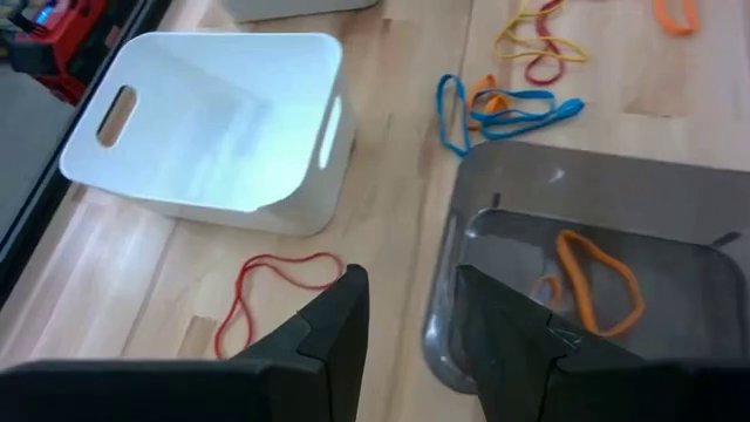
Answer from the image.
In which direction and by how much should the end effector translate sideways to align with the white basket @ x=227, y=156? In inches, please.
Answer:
Probably 5.9 in to the left.
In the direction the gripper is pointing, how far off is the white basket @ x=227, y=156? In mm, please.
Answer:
Looks like 247 mm.
